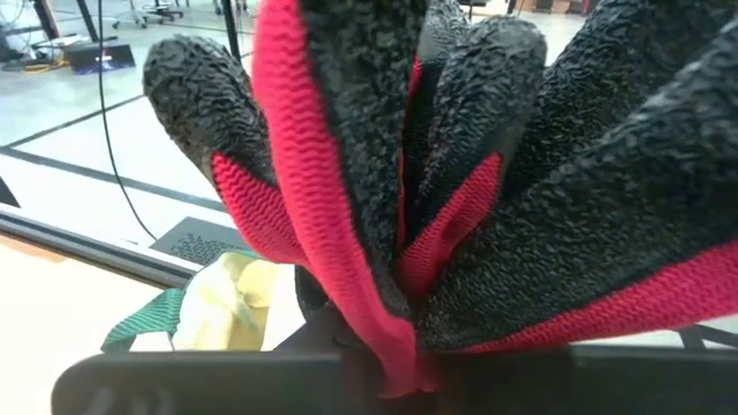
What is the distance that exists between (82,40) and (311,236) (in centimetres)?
535.5

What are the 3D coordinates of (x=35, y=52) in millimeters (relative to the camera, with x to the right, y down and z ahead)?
(-3453, -1653, 3850)

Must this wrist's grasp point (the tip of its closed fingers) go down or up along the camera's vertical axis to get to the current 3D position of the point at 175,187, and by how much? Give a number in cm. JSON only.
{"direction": "up", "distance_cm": 15.2}

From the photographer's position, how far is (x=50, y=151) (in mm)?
2394

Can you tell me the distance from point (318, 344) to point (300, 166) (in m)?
0.029

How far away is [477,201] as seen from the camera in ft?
0.203

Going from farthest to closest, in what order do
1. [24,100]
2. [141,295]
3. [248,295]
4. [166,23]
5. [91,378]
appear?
1. [166,23]
2. [24,100]
3. [141,295]
4. [248,295]
5. [91,378]

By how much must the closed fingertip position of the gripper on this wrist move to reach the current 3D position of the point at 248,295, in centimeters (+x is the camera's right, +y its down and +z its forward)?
(-7.3, 2.6, 8.7)

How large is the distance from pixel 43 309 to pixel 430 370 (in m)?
0.413

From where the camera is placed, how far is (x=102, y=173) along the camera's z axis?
7.188 ft

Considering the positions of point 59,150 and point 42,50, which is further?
point 42,50

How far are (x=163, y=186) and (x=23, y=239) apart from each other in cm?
187.4

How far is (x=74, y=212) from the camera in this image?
1.883 m

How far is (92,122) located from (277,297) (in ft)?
10.969

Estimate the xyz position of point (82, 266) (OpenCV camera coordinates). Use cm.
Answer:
(-29.6, 5.9, 38.5)

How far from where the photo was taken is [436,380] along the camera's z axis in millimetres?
74

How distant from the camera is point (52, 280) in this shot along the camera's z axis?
0.367 m

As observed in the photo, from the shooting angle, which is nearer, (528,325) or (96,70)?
(528,325)

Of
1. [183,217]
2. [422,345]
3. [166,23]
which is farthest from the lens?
[166,23]

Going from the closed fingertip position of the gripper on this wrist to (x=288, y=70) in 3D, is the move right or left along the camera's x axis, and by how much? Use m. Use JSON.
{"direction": "left", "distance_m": 0.019}

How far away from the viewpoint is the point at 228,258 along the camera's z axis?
0.653 feet

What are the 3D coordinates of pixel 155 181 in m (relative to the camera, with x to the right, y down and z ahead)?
(-1.230, -0.170, 2.157)

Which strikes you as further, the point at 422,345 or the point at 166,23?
the point at 166,23

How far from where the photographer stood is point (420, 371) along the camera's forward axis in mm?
73

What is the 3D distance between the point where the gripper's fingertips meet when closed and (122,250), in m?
0.382

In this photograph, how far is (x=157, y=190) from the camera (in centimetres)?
207.6

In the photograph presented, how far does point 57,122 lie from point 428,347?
11.829 feet
